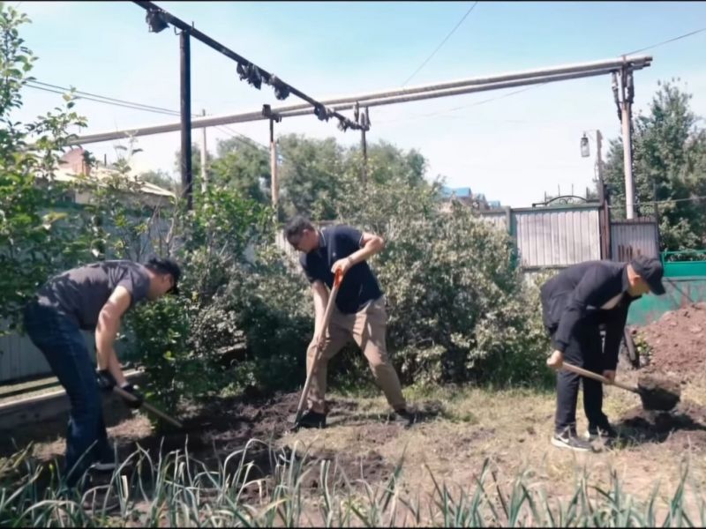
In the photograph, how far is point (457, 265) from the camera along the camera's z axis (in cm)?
728

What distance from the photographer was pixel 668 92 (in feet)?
23.4

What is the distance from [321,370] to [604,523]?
138 inches

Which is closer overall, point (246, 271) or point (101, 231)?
point (101, 231)

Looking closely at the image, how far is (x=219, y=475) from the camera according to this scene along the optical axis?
4.05 metres

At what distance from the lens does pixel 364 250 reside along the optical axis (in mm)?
5746

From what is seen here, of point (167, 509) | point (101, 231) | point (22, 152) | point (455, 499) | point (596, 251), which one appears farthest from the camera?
point (596, 251)

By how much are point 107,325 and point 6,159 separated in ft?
4.49

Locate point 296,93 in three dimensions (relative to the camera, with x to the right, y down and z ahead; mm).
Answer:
(-898, -2752, 11641)

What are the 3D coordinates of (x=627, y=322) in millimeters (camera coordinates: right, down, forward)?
(3304, 695, 8727)

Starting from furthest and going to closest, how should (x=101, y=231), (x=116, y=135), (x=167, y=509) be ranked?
(x=116, y=135) → (x=101, y=231) → (x=167, y=509)

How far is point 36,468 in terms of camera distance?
4.45 metres

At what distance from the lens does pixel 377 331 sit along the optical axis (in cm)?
594

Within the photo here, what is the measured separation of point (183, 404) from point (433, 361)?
2.38 metres

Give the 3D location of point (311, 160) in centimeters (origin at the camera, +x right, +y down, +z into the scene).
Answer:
(-197, -488, 3416)

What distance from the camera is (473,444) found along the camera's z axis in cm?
522

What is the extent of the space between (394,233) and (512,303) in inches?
54.4

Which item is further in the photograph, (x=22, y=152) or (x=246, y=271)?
(x=246, y=271)

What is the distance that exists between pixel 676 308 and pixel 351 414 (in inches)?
176

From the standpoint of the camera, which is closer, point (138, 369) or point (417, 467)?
point (417, 467)

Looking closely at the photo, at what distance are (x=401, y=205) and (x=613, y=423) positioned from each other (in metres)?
3.10

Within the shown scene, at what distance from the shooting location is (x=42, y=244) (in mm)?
4820

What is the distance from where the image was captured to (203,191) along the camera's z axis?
7.08 meters
